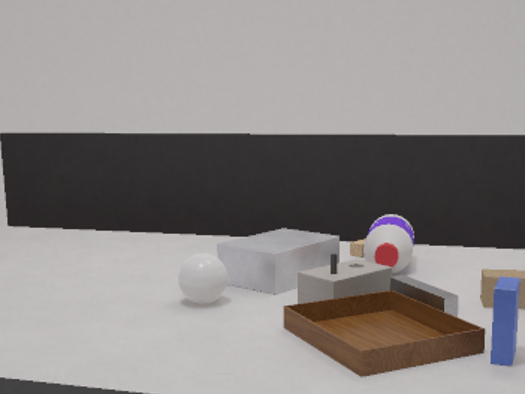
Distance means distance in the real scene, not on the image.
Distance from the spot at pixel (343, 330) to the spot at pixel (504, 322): 6.6 inches
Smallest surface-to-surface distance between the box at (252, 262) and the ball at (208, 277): 1.8 inches
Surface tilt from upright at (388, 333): 90 degrees
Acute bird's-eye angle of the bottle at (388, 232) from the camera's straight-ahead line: 12 degrees
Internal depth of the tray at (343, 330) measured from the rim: 0.8 inches
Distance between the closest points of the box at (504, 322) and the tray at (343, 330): 0.3 inches
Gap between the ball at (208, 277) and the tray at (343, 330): 4.0 inches
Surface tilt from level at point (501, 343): 90 degrees
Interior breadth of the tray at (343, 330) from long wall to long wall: 5.0 inches
